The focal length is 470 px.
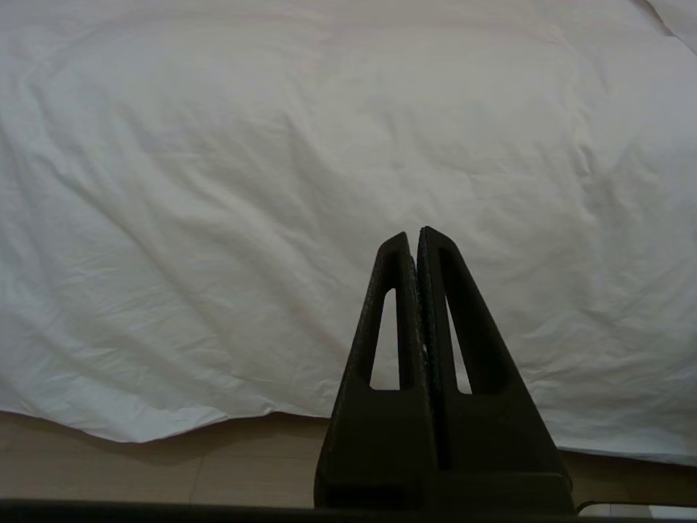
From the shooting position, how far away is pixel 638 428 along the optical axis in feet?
2.00

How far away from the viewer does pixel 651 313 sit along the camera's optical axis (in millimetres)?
513

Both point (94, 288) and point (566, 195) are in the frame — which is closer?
point (566, 195)

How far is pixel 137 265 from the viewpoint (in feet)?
1.76

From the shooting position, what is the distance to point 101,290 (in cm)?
54.5

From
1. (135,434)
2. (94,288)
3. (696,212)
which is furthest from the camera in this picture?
(135,434)

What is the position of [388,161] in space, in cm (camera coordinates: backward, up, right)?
(-49.4, 10.3, 4.2)

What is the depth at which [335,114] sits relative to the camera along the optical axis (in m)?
0.50

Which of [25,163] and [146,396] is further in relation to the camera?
[146,396]

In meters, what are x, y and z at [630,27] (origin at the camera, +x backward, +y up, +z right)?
(-0.625, 0.316, 0.382)

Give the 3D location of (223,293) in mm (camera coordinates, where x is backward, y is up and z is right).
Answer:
(-549, -36, -141)

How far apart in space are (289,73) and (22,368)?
46.0cm

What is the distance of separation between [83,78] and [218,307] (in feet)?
0.93

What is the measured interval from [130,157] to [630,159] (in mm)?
516

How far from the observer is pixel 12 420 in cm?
86.5

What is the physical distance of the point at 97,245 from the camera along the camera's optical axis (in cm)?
52.9

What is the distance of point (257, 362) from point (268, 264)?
0.466ft

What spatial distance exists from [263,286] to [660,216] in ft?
1.42

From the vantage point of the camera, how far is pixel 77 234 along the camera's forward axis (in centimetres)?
52.6

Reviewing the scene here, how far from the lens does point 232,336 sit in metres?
0.58

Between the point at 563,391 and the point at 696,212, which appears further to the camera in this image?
the point at 563,391

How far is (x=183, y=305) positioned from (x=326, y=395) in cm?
21.8

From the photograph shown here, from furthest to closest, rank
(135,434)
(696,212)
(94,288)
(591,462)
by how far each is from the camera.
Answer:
1. (591,462)
2. (135,434)
3. (94,288)
4. (696,212)
